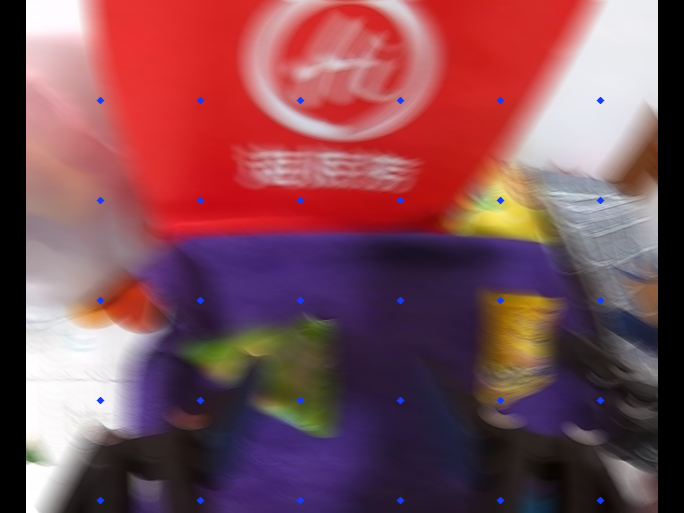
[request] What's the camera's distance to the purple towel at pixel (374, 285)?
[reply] Estimated at 0.228 m.
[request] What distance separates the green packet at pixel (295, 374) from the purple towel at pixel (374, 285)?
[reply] It's about 0.099 m.
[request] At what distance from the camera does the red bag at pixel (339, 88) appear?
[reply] Around 0.127 m.
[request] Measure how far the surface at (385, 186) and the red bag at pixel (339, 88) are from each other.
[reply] approx 0.075 m
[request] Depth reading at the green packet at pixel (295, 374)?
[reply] Depth: 0.152 m.
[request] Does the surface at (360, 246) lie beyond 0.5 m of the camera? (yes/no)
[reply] no
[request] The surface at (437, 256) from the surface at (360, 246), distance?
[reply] Estimated: 0.066 m.
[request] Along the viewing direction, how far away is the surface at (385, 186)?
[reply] I'd say 0.186 m.
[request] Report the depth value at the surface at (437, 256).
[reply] That's 0.235 m.
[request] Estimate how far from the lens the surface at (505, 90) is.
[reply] The depth is 0.130 m.
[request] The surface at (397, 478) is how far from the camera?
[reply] About 0.151 m from the camera.
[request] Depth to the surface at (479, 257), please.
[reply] Around 0.243 m.
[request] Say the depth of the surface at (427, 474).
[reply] 0.154 m.
